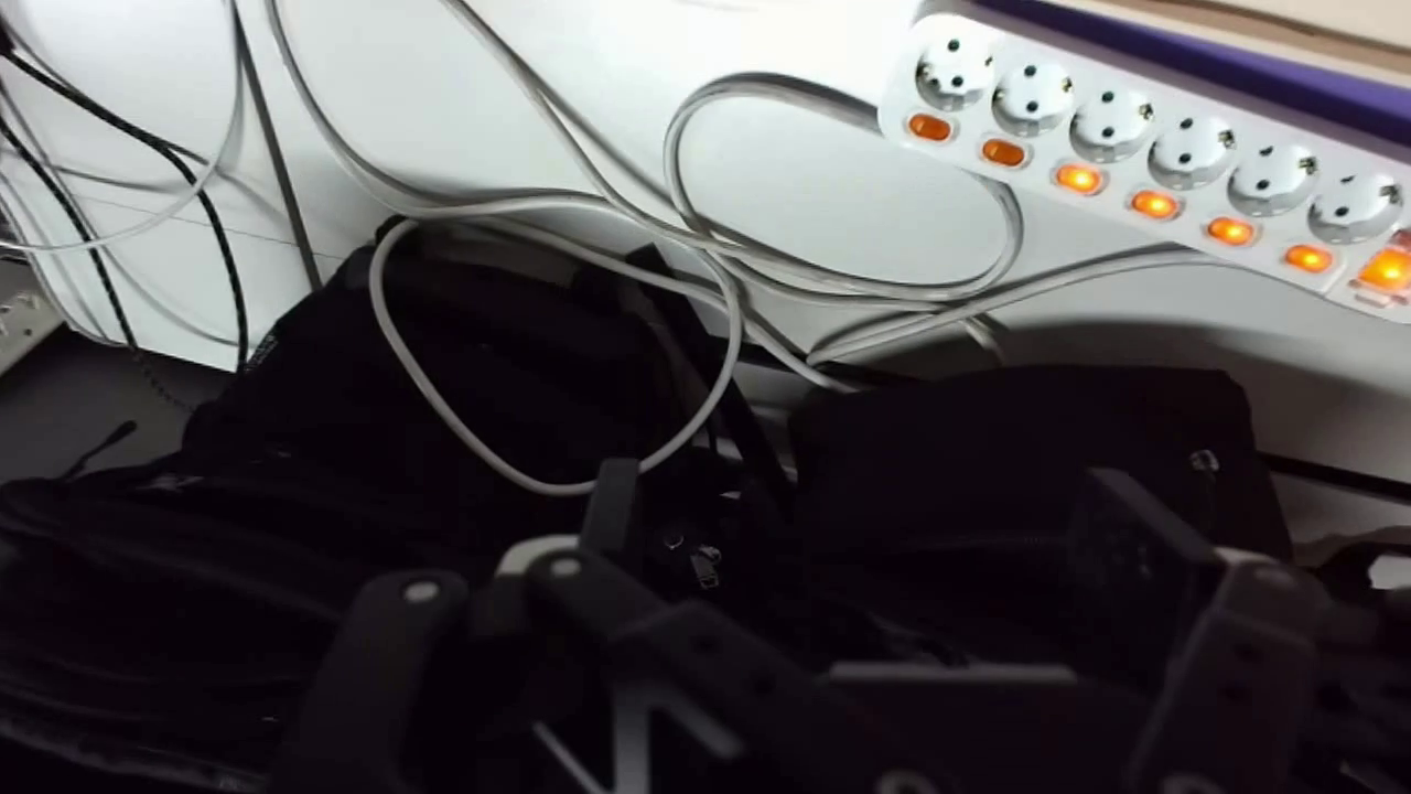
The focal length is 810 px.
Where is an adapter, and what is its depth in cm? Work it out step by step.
Pixel: (1113, 165)
Edge pixels: (1137, 230), (1188, 88)
Size in pixels = sqrt((1188 - 1137)^2 + (230 - 88)^2) = 151 px
Real size: about 7.5 cm
Depth = focal length * real size / size in pixels = 810 * 7.5 / 151 = 40.2 cm
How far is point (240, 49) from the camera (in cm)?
57.6
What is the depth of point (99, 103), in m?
0.645
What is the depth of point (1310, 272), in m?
0.431
